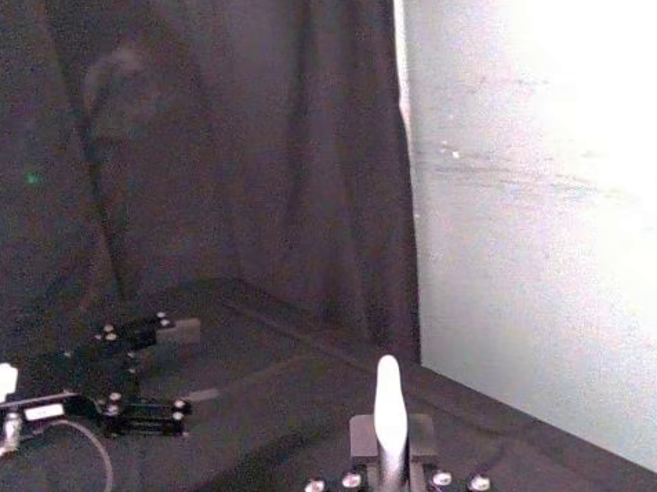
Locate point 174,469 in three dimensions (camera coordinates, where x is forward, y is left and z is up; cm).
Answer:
(47.6, 13.1, -19.1)

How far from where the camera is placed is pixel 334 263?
38.30 inches

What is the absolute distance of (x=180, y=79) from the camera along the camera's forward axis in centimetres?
81.4

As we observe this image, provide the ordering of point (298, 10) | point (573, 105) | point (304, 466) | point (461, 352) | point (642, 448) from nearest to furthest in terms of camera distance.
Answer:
point (304, 466) → point (573, 105) → point (642, 448) → point (298, 10) → point (461, 352)

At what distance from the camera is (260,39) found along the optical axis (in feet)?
2.74

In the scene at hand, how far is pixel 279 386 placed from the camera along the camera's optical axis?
58.2 cm

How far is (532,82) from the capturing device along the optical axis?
28.57 inches

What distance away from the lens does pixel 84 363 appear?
1.325 feet

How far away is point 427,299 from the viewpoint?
99.2cm

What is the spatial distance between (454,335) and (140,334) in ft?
2.12

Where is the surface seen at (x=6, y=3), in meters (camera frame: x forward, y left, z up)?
(0.682, 0.402, 0.304)

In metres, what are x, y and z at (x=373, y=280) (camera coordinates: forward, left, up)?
(0.973, -0.081, -0.061)

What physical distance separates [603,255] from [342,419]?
431 millimetres

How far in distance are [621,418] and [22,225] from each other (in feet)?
2.88

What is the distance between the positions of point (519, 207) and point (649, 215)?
0.18 meters

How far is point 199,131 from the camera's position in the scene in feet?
2.78

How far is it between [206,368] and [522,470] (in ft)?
1.18

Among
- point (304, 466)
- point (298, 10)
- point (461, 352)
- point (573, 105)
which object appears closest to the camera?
point (304, 466)

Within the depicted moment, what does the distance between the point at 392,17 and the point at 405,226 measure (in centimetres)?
34.6

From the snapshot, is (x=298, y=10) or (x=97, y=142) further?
(x=298, y=10)

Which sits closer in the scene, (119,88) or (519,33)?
(519,33)

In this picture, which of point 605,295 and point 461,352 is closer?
point 605,295

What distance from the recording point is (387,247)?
94.7 centimetres
